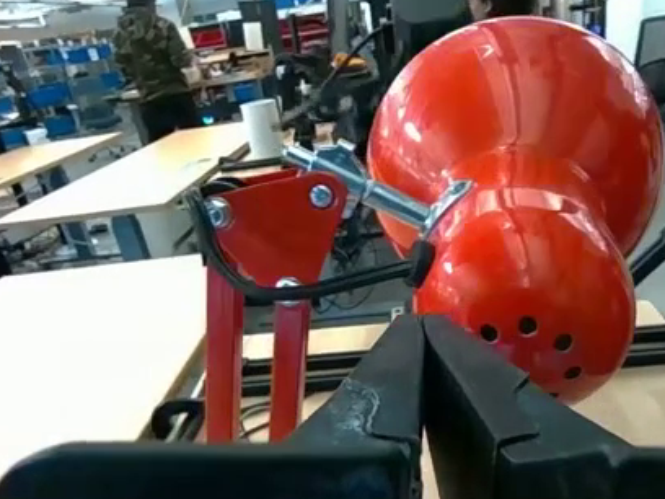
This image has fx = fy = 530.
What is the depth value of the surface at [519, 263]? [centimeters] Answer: Maybe 12.1 cm.
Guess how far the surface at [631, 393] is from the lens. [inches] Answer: About 27.1 in from the camera.
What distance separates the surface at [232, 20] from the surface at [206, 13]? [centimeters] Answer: About 29.5 cm apart.
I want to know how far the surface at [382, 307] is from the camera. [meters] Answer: 2.646 m or so.
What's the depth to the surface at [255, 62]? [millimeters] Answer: The surface at [255, 62] sits about 4919 mm away.
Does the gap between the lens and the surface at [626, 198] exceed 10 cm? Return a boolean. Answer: true
